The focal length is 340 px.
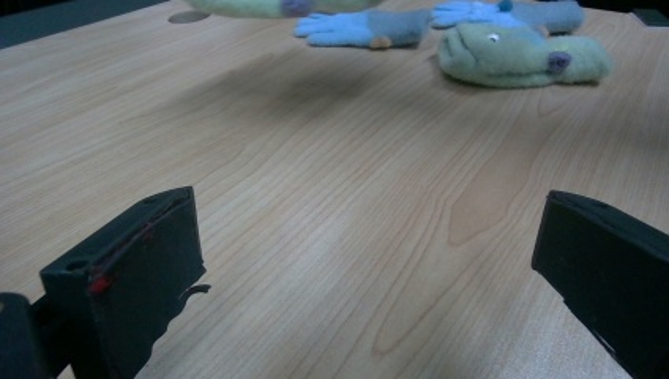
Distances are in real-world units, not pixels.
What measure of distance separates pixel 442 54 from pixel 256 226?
196 millimetres

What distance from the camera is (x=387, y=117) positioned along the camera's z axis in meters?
0.23

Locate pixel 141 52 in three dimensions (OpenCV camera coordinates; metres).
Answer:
(-0.188, -0.133, 0.331)

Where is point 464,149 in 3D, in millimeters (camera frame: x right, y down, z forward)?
(75, -24, 198)

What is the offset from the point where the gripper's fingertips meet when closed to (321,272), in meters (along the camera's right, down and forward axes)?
(-0.015, 0.027, 0.029)

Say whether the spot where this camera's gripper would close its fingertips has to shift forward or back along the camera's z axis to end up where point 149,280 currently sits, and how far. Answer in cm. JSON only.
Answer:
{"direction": "back", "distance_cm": 4.4}

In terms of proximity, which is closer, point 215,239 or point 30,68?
point 215,239

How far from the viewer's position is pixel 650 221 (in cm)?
15.5

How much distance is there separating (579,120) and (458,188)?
0.11m

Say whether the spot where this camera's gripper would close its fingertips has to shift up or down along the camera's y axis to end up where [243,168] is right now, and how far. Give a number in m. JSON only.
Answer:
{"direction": "up", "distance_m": 0.020}

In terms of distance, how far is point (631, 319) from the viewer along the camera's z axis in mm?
65

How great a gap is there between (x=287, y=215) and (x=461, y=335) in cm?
9.1

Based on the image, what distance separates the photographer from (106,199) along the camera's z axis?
180mm

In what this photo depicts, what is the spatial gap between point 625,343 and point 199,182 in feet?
0.59

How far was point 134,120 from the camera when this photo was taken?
0.779ft

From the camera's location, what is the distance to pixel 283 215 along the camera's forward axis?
16.7cm

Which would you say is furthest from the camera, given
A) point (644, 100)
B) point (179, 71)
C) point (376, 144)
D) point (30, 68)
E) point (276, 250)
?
point (30, 68)

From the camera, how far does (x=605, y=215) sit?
73mm

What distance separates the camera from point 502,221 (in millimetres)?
158

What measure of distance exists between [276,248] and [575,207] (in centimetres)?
11.2

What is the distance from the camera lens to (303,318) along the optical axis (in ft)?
0.42

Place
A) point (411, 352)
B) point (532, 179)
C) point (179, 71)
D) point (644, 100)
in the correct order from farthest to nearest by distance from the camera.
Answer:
point (179, 71), point (644, 100), point (532, 179), point (411, 352)

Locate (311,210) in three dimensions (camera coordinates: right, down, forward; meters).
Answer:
(-0.011, 0.010, 0.168)

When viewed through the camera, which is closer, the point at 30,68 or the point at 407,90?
the point at 407,90

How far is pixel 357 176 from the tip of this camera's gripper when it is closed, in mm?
73

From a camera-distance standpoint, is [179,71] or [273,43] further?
[273,43]

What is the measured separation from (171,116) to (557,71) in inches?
10.85
